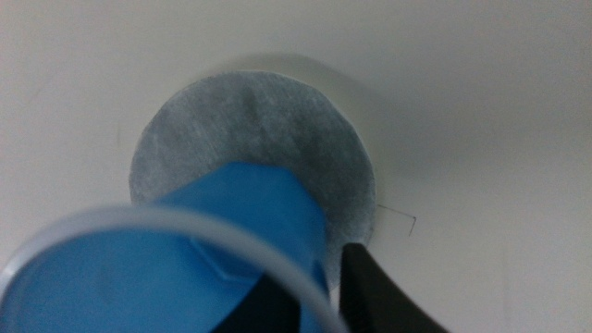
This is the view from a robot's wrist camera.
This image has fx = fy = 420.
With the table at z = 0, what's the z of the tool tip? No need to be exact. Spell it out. three centimetres
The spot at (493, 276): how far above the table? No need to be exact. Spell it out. zero centimetres
